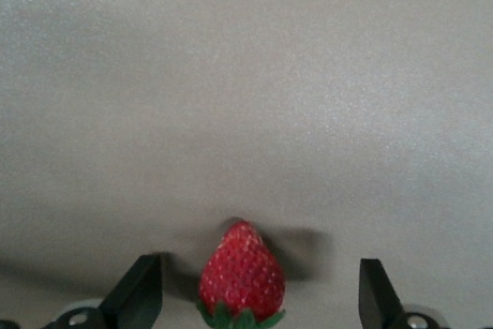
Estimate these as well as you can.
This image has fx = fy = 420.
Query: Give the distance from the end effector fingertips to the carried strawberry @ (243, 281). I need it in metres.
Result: roughly 0.034 metres
